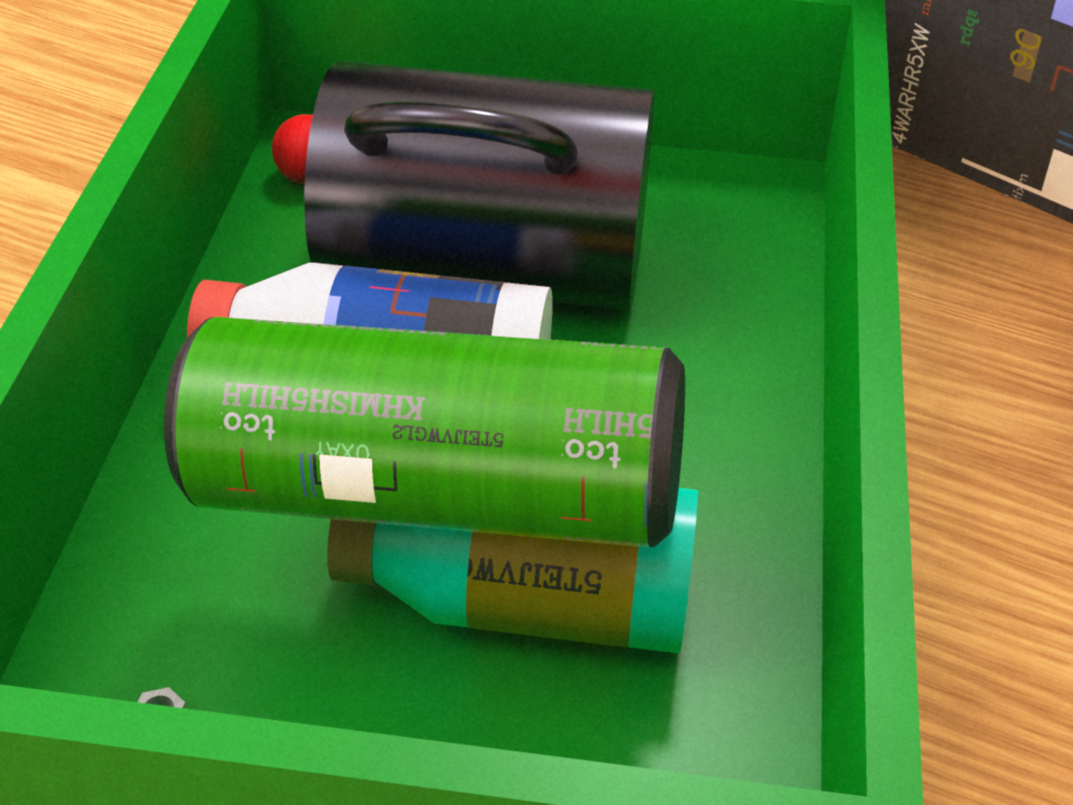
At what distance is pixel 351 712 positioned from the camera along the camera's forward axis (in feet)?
1.469

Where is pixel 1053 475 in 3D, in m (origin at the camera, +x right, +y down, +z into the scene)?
(0.174, 0.024, 0.527)

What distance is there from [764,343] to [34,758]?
305 mm

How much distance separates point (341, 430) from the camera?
0.403 m

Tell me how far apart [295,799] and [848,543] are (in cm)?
16.7

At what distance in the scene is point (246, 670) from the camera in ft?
1.501

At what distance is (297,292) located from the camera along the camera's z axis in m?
0.509

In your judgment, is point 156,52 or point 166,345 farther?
point 156,52

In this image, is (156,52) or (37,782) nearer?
(37,782)

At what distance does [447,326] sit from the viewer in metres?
0.502

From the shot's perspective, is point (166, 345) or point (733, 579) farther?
point (166, 345)

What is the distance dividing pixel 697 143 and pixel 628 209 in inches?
5.61

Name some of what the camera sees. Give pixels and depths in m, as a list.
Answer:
- can (428, 429): 0.400 m

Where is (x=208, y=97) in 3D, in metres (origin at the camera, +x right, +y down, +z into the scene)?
(-0.122, -0.114, 0.585)

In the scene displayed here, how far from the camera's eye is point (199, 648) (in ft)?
1.519

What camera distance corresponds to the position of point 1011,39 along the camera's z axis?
1.984ft

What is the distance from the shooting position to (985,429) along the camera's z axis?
543mm

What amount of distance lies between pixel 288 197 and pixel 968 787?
13.66 inches
